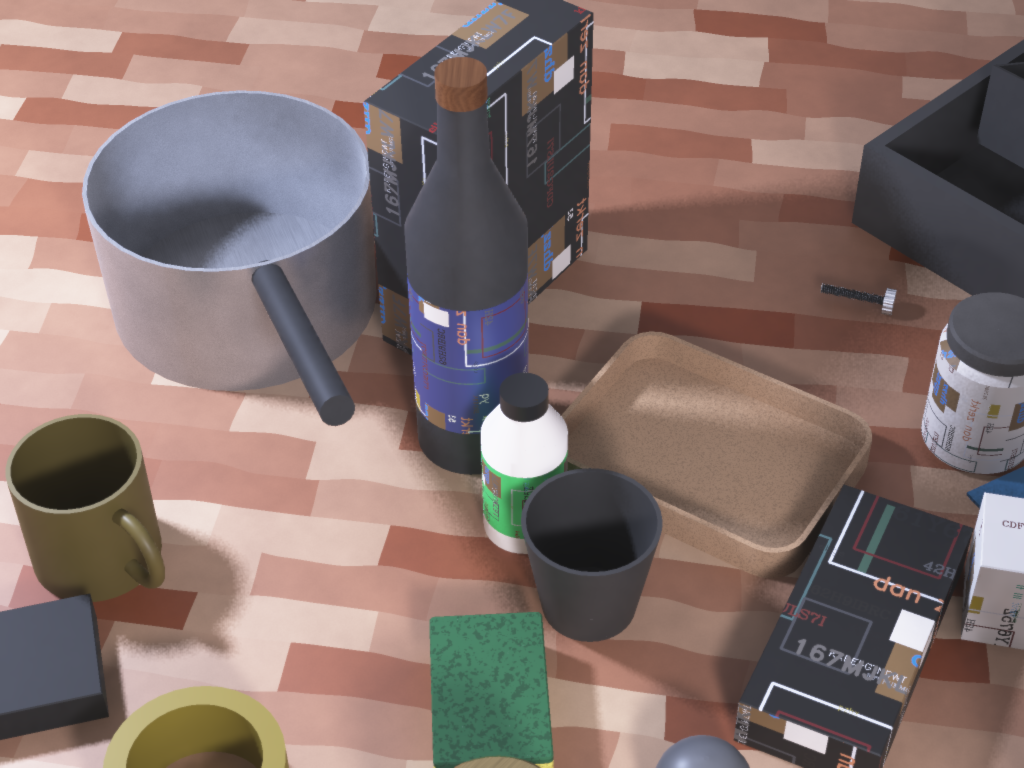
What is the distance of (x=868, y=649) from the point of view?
108.1 centimetres

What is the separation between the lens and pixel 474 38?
122.3 centimetres

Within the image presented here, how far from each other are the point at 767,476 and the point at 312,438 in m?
0.31

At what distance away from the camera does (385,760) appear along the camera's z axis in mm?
1077

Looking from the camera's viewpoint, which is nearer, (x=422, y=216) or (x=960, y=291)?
(x=422, y=216)

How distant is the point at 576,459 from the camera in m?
1.24

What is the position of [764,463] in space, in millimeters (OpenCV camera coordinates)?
(170, 54, 1236)

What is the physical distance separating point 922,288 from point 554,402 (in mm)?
298

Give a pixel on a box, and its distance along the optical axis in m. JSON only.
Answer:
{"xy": [853, 635], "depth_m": 1.088}

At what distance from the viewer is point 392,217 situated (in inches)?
48.47

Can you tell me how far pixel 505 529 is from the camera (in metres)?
1.17

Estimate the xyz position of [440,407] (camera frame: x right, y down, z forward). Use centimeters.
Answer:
(-4.7, 1.5, 119.7)

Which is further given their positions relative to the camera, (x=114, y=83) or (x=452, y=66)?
(x=114, y=83)

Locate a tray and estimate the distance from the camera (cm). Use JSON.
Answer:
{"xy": [719, 449], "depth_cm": 124.5}

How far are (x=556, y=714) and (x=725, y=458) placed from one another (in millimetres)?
235

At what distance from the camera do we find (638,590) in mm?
1112

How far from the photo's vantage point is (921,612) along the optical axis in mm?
1100

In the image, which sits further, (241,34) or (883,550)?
(241,34)

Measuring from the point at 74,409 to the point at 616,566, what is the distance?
40.2cm
